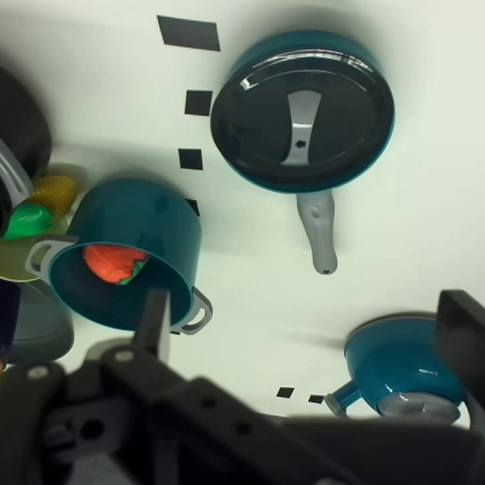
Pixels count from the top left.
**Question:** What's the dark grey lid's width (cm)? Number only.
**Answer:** 11.3

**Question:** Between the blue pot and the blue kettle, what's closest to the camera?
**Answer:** blue pot

